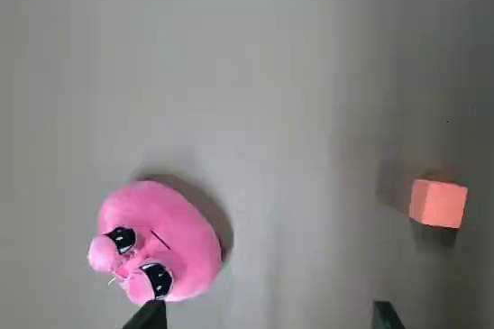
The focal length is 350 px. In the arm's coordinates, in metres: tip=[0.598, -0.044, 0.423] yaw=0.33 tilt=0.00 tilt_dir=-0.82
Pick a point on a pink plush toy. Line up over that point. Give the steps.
Pink plush toy: at (155, 252)
Where the gripper would land: (289, 190)
Gap right in the picture ≈ -0.169 m
Gap up in the picture ≈ -0.062 m
Picture right, in the arm's axes = (cos(yaw), sin(yaw)) = (cos(0.33), sin(0.33)) = (0.946, 0.324)
Picture up, in the arm's axes = (-sin(yaw), cos(yaw)) = (-0.324, 0.946)
Move = gap right · picture right + gap up · picture up = -0.169 · (0.946, 0.324) + (-0.062) · (-0.324, 0.946) = (-0.140, -0.113) m
Target = tip + move = (0.598, -0.044) + (-0.140, -0.113) = (0.458, -0.157) m
Distance to move = √((-0.140)² + (-0.113)²) = 0.180 m
Lined up before the move (within 0.02 m)? 0.180 ≥ 0.02, so no
